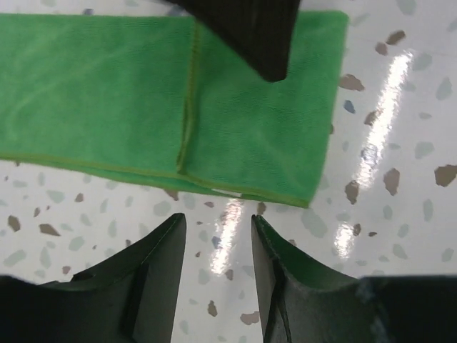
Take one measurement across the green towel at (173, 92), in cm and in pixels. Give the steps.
Physical size ≈ 15.2 cm
Edge pixels: (173, 18), (173, 189)
Size in the image = 189 − 18 = 171 px
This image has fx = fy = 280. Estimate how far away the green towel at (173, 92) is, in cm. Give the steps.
Depth = focal length × physical size / size in the image = 280 × 15.2 / 171 = 24.9 cm
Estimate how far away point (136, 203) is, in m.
0.27
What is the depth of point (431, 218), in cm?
21.4
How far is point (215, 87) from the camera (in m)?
0.24
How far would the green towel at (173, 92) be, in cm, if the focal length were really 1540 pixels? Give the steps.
Depth = focal length × physical size / size in the image = 1540 × 15.2 / 171 = 136.9 cm
